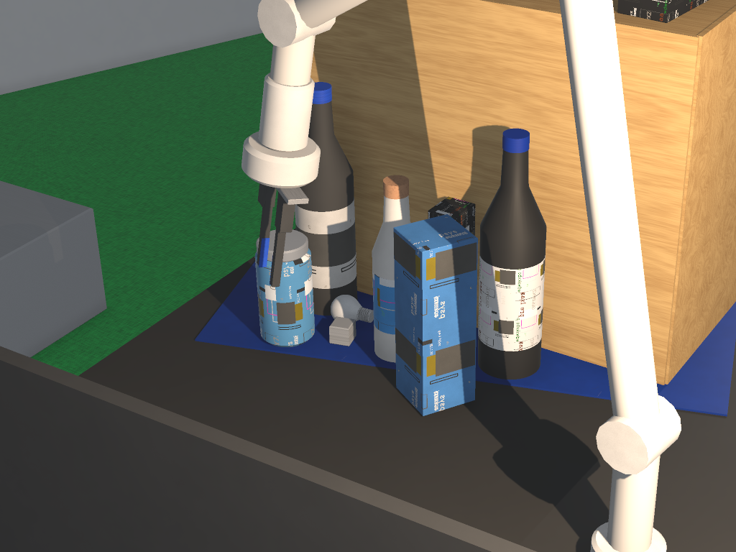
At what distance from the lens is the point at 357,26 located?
1611mm

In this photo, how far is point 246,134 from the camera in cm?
433.9

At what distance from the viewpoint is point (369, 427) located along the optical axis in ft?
5.011

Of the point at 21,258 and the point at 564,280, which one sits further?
the point at 21,258

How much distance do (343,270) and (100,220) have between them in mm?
2233

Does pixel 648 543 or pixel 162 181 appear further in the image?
pixel 162 181

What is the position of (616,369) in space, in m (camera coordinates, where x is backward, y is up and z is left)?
(-1.193, -0.083, -0.221)

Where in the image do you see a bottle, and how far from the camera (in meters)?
(512, 269), 1.528 meters

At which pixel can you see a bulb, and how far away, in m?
(350, 309), 1.699 m

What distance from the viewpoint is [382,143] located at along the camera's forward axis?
5.465 feet

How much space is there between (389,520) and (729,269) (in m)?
0.690

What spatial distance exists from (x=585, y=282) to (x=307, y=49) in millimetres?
453

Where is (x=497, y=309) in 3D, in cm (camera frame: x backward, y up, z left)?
(-155.9, -3.9, -15.1)

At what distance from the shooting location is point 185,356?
1.668 meters

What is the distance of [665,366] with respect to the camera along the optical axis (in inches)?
61.84

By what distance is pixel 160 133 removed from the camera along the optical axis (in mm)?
4367

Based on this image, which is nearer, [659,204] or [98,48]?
[659,204]

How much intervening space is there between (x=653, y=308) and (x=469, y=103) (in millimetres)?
319

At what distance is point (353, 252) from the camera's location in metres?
1.725
